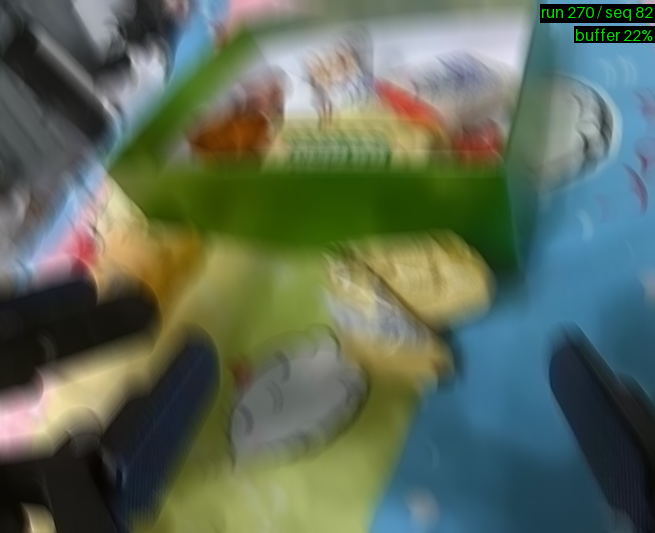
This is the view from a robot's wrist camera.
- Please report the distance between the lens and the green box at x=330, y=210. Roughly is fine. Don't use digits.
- twenty-one centimetres
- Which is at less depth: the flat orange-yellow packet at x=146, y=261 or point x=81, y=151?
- the flat orange-yellow packet at x=146, y=261
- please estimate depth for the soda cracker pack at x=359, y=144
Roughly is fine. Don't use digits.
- twenty-two centimetres
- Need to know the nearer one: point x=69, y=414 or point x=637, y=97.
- point x=637, y=97
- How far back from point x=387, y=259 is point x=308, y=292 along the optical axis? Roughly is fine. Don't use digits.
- seven centimetres
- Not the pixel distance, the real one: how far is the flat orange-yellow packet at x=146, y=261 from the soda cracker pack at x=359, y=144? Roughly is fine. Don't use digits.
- sixteen centimetres
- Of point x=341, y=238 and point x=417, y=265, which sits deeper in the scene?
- point x=341, y=238
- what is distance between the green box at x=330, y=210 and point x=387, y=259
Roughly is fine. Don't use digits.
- five centimetres
